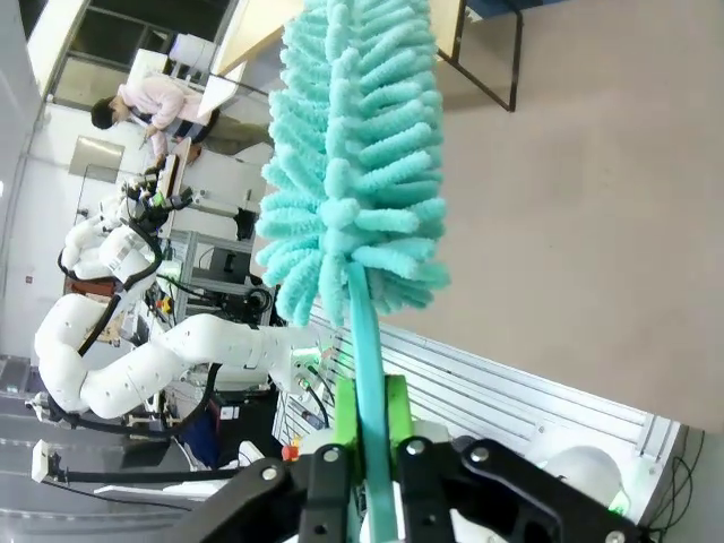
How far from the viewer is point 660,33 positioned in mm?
383

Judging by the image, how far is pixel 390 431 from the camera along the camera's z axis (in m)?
0.117

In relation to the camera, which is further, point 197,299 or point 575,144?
point 197,299

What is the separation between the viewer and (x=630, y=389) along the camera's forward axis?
1.319 ft

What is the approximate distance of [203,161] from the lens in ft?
10.889

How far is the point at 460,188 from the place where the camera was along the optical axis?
64.2 cm

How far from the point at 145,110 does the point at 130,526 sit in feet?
10.510

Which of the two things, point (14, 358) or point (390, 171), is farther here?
point (14, 358)

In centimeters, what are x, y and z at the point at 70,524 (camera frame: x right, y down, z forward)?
(-234.7, 196.8, 223.6)

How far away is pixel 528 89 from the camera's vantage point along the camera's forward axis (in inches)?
21.88

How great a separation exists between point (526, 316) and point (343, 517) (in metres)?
0.504

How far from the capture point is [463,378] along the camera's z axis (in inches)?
29.36

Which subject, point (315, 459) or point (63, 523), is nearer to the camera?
point (315, 459)

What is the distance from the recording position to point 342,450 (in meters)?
0.103

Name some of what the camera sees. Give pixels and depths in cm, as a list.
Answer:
- beige tabletop [445, 20]: 48.5 cm
- teal duster [352, 160]: 13.6 cm

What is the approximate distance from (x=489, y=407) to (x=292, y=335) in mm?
568

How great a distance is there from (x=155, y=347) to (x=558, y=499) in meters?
0.919

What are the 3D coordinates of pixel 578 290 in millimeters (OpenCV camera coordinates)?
(277, 14, 474)
